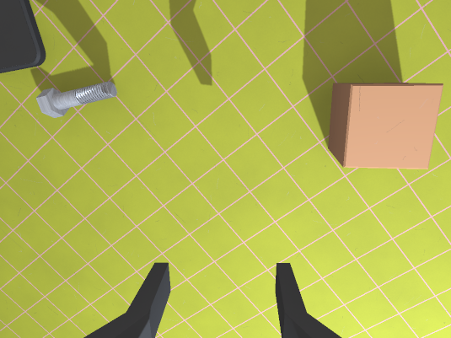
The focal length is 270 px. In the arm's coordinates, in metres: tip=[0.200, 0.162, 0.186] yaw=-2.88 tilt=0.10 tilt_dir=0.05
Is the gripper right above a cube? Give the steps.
Cube: pixel (383, 124)
Where the gripper would land: (243, 197)
Offset right in the image ≈ 0.084 m
Offset up in the image ≈ 0.070 m
Image right, in the arm's axes = (cos(yaw), sin(yaw)) = (cos(-2.88), sin(-2.88)) = (-0.966, -0.259)
Image up, in the arm's axes = (-sin(yaw), cos(yaw)) = (0.259, -0.966)
Move = offset right × image right + offset up × image up = 0.084 × (-0.966, -0.259) + 0.070 × (0.259, -0.966) = (-0.063, -0.089) m
New position = tip + move = (0.200, 0.162) + (-0.063, -0.089) = (0.137, 0.073) m
Distance to move = √((-0.063)² + (-0.089)²) = 0.109 m
Lined up (within 0.02 m)? 0.109 ≥ 0.02, so no
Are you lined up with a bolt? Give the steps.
Bolt: pixel (61, 101)
Where the gripper would land: (243, 197)
Offset right in the image ≈ -0.133 m
Offset up in the image ≈ 0.076 m
Image right, in the arm's axes = (cos(yaw), sin(yaw)) = (cos(-2.88), sin(-2.88)) = (-0.966, -0.259)
Image up, in the arm's axes = (-sin(yaw), cos(yaw)) = (0.259, -0.966)
Move = offset right × image right + offset up × image up = -0.133 × (-0.966, -0.259) + 0.076 × (0.259, -0.966) = (0.148, -0.039) m
New position = tip + move = (0.200, 0.162) + (0.148, -0.039) = (0.348, 0.123) m
Distance to move = √(0.148² + (-0.039)²) = 0.153 m
Lined up (within 0.02 m)? 0.153 ≥ 0.02, so no
